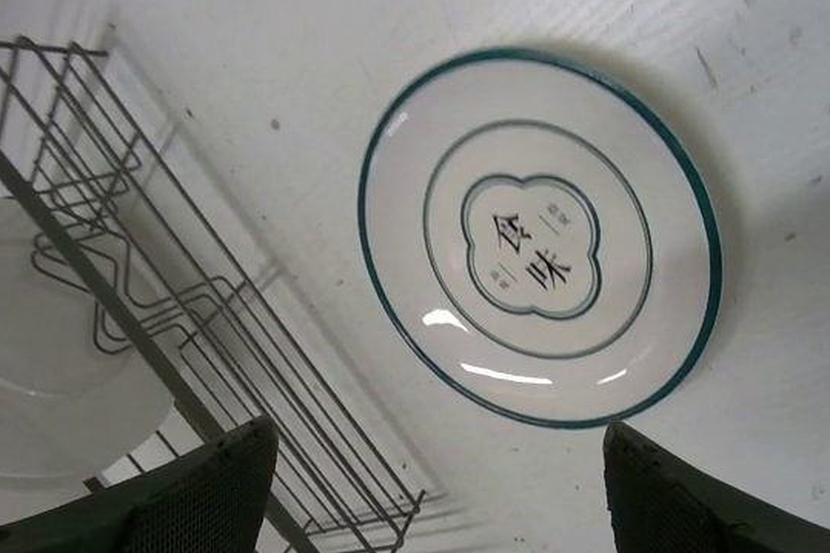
the dish rack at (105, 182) fingertip range	428 millimeters
